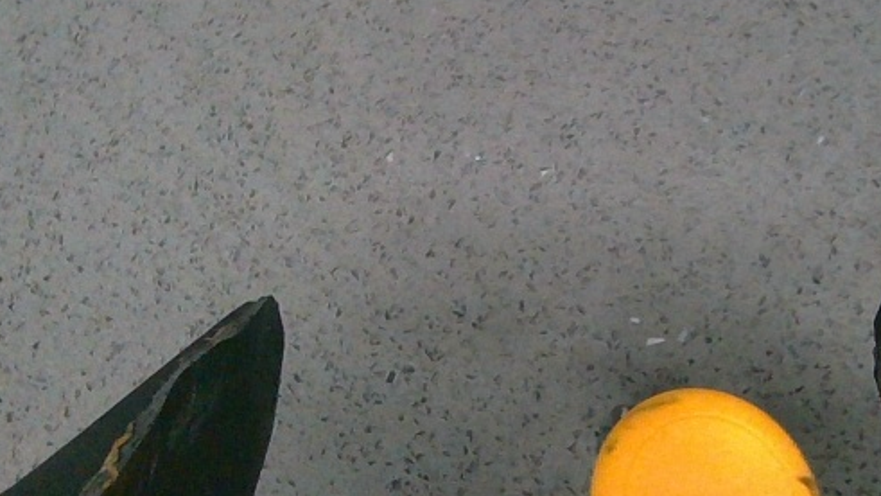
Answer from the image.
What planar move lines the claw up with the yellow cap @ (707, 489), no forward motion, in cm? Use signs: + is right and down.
+2.4, +3.8

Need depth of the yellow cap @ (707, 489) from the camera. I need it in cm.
11.6

